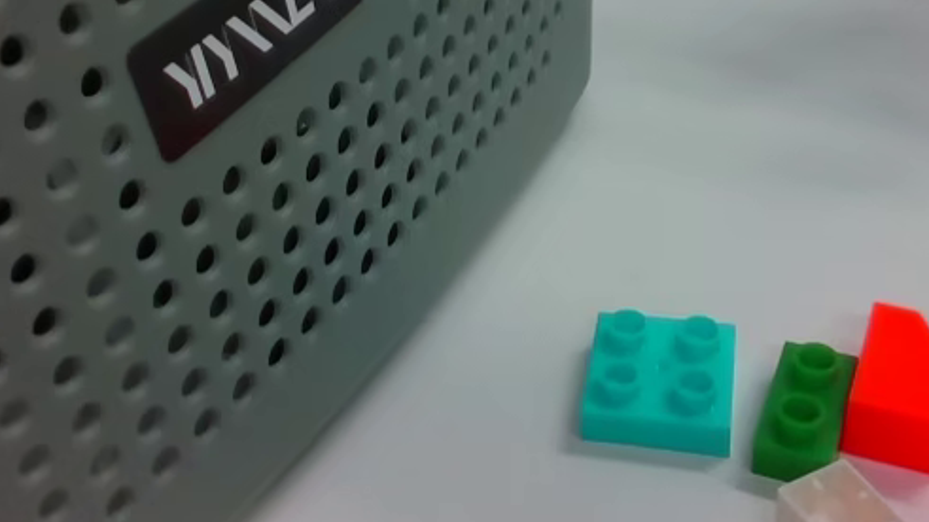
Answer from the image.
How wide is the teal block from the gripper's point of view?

Looks like 1.2 inches.

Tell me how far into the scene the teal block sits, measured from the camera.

Looks like 9.9 inches.

